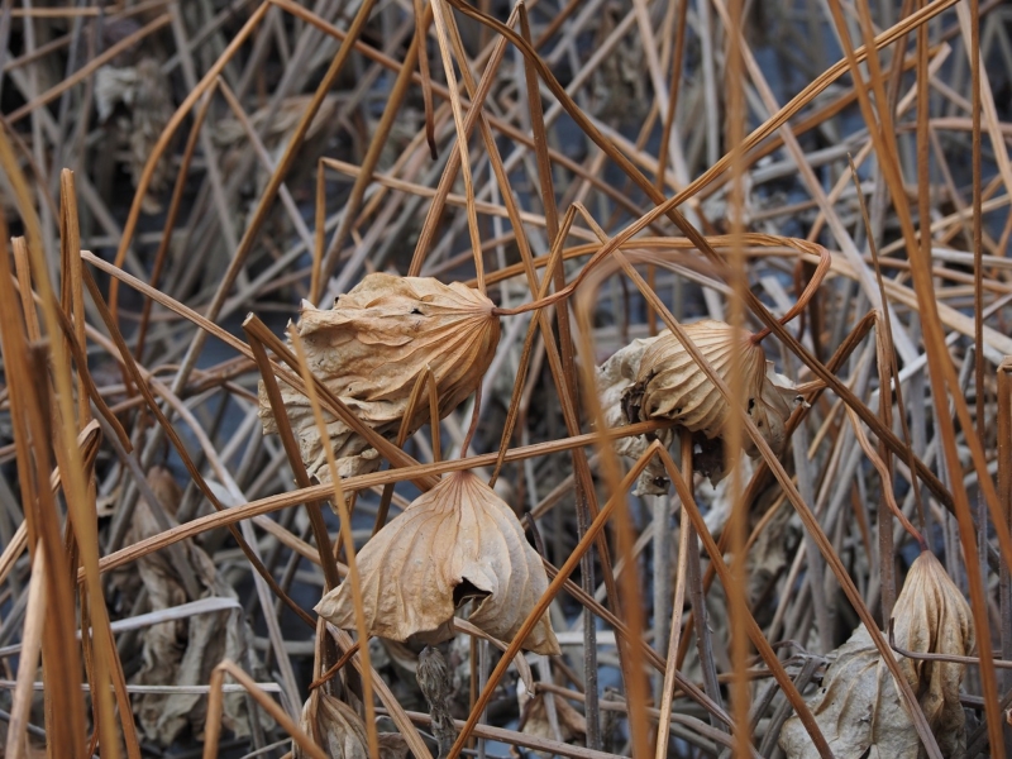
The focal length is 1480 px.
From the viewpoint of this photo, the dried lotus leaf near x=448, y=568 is 1.075 m away.
